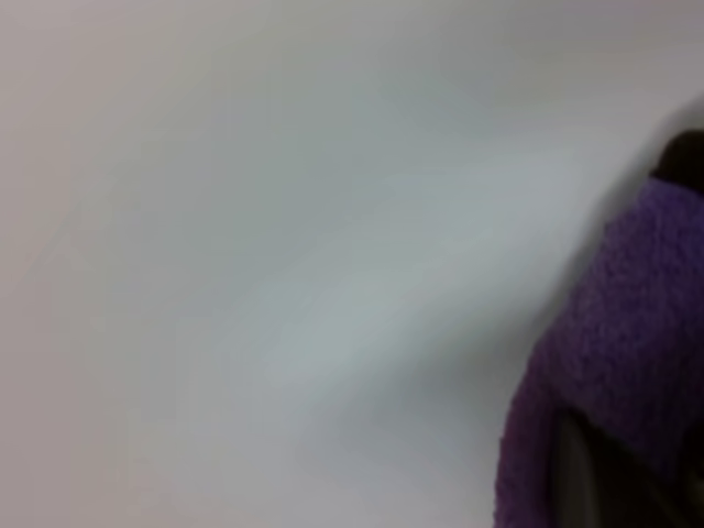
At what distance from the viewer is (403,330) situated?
14.8 centimetres

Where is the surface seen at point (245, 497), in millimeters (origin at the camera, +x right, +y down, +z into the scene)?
(-25, 57, 168)

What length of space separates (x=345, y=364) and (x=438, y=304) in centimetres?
2.6

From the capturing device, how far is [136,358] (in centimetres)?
16.7

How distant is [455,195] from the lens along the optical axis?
14.0cm

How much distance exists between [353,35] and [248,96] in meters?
0.026

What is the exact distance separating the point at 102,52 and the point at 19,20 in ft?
0.074

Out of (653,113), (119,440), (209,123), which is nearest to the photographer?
(653,113)

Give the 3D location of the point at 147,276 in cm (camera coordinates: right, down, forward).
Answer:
(-4.8, 0.2, 16.2)

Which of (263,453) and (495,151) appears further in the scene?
(263,453)

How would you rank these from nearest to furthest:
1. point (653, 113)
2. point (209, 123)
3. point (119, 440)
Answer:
point (653, 113) → point (209, 123) → point (119, 440)

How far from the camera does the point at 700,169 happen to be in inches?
4.96

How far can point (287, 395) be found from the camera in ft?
0.522

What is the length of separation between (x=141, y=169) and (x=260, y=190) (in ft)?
0.097

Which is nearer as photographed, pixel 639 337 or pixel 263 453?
pixel 639 337

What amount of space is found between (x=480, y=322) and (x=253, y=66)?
0.242ft

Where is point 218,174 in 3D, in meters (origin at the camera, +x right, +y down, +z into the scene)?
(-0.029, -0.022, 0.152)

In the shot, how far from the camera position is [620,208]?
0.437 ft

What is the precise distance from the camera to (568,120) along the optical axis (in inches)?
5.18

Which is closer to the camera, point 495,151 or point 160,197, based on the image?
point 495,151

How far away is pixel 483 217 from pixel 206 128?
0.064 metres

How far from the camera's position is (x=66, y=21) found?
15.4cm

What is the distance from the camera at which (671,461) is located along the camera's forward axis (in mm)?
113
